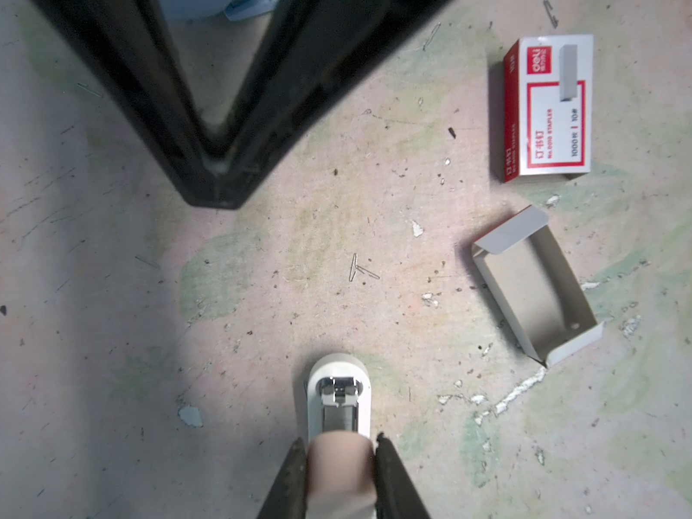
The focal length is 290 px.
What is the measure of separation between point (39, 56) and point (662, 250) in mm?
299

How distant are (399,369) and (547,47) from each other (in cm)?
14.1

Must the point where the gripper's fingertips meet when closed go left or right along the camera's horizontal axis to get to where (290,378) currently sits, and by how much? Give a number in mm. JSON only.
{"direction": "left", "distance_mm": 24}

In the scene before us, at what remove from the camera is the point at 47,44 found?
13.7 cm

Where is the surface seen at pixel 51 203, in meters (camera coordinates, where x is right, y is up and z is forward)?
(-0.139, 0.025, 0.136)

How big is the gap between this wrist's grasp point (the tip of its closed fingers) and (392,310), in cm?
6.4

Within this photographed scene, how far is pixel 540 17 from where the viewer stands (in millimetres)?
140

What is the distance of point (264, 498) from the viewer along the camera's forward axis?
135mm

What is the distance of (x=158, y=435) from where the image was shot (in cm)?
13.5

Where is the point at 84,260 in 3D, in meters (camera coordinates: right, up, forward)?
(-0.124, 0.000, 0.136)

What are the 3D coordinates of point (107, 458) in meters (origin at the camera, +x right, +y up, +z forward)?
(-0.118, -0.092, 0.135)

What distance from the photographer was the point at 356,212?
137 millimetres

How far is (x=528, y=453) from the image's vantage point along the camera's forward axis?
5.42 inches

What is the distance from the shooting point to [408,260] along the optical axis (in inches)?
5.42

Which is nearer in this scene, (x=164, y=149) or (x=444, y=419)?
(x=164, y=149)

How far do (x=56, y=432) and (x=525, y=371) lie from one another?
231mm

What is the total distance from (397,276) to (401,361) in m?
0.04

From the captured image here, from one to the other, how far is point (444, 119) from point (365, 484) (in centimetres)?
13.8

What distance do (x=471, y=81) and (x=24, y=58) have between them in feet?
0.67

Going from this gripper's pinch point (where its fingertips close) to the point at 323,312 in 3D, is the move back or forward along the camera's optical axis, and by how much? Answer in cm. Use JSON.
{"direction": "forward", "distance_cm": 4.7}

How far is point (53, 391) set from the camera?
0.14m

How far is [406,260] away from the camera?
138mm

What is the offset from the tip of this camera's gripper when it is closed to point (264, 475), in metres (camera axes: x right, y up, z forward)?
(-0.037, -0.041, 0.046)

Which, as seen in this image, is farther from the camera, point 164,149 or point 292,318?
point 292,318
